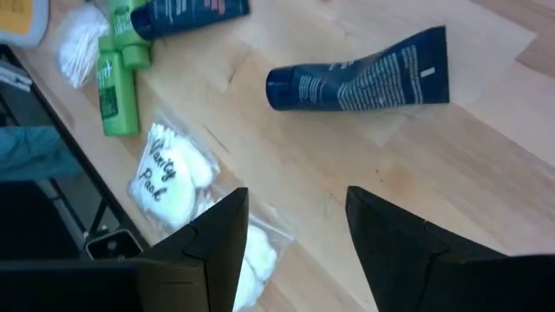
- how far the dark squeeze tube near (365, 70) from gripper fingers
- Roughly 0.081 metres.
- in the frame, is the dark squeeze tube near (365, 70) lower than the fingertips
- No.
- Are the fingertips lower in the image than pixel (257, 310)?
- No.
